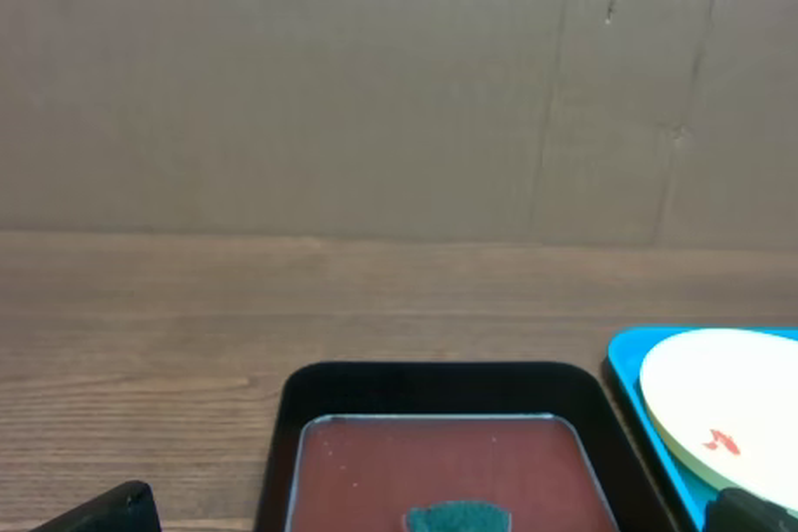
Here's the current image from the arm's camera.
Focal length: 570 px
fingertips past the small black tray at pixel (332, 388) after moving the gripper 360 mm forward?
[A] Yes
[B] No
[A] Yes
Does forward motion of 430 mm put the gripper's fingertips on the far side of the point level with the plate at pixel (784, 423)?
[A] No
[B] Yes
[B] Yes
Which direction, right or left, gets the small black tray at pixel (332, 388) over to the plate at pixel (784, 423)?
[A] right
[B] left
[A] right
